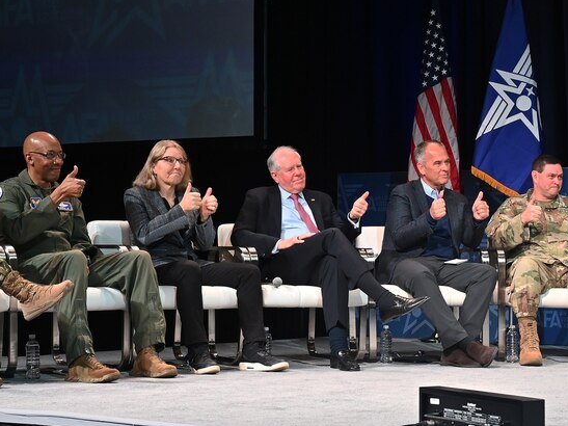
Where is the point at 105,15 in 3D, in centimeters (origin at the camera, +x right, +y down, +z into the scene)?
(-103, -114, 675)

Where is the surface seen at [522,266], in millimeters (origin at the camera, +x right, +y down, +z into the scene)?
(1114, 249, 5561)

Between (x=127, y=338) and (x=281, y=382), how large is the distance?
31.1 inches

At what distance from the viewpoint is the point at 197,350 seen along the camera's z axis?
500 centimetres

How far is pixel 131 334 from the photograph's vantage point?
17.0ft

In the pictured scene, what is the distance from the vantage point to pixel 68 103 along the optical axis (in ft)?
22.3

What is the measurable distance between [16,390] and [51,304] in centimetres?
38

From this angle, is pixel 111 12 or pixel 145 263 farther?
pixel 111 12

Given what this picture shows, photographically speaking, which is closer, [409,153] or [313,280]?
[313,280]

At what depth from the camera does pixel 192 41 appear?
21.4 ft

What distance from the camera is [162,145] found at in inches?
207

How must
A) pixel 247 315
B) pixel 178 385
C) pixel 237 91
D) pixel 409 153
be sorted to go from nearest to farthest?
pixel 178 385 < pixel 247 315 < pixel 237 91 < pixel 409 153

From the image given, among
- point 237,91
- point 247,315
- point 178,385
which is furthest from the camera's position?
point 237,91

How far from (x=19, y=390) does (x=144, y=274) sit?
2.59ft

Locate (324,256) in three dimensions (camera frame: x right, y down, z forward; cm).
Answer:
(18, 20, 540)

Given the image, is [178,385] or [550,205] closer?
[178,385]

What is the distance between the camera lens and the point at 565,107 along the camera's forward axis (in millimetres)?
7223

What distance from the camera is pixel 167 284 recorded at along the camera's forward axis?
5.09 m

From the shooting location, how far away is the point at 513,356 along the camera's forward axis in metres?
5.64

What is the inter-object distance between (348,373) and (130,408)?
163 centimetres

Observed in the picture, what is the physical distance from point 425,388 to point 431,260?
286cm

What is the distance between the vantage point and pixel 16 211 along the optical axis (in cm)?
473

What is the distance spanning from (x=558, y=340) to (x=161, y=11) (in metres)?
2.88
